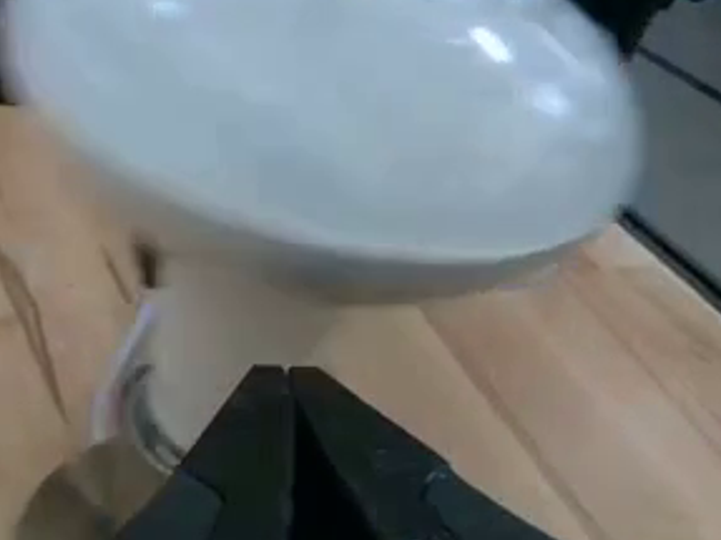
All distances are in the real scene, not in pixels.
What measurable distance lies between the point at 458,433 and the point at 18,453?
0.15 meters

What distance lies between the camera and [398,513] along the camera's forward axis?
0.07 meters

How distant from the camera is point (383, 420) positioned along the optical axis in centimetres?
8.8

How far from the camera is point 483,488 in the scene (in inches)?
11.19

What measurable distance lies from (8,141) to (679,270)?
1.089ft

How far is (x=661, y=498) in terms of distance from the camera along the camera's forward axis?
30.0 centimetres

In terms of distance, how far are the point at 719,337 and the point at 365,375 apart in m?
0.17

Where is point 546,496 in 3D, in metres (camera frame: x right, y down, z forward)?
(0.061, 0.076, 0.288)

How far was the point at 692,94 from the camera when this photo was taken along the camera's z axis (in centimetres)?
269.0

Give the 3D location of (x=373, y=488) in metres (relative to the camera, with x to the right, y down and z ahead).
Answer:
(0.001, 0.019, 0.072)

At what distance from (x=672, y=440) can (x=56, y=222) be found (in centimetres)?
26.1

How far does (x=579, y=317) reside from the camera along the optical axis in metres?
0.37

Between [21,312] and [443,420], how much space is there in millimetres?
163

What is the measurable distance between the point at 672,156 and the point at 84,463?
2.28 meters

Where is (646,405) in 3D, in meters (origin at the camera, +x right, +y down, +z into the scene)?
(0.108, 0.052, 0.336)

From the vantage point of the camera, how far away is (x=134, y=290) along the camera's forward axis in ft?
1.05

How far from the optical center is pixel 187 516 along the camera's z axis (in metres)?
0.06

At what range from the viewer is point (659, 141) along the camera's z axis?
7.795 feet

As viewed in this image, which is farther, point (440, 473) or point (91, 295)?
point (91, 295)
